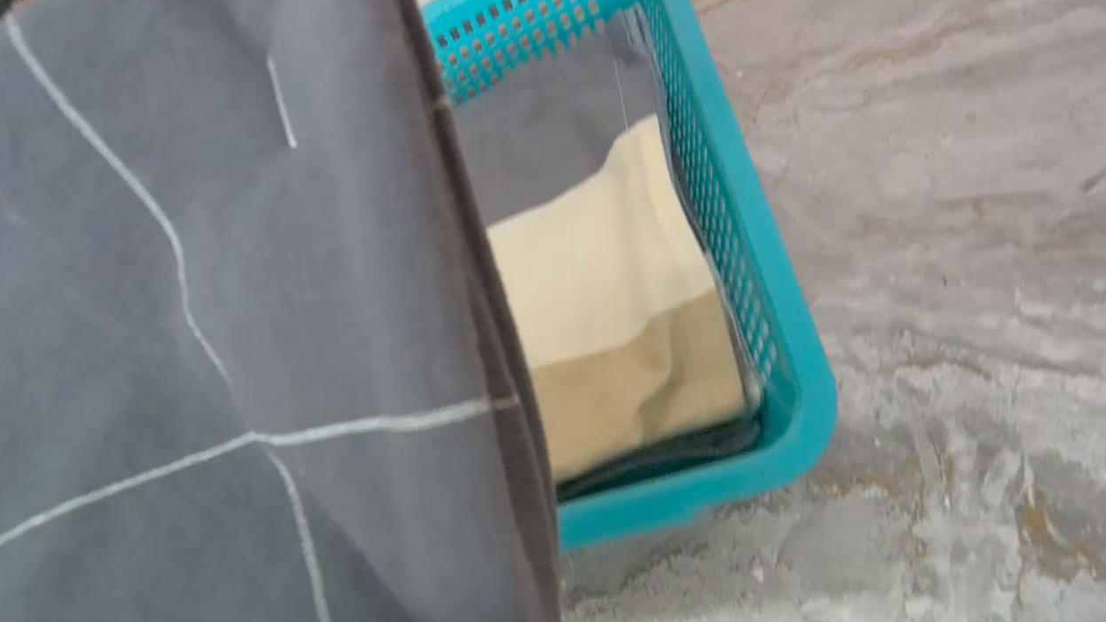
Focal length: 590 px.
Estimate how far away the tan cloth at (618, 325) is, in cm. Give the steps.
True size ≈ 15.6 cm
Opposite edges: (575, 185), (654, 442)
Apparent size = √((654 - 575)² + (442 - 185)²) = 269 px
Distance from the camera = focal length × true size / apparent size = 590 × 15.6 / 269 = 34.2 cm
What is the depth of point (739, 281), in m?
0.286
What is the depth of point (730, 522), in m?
0.324
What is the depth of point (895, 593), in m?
0.282
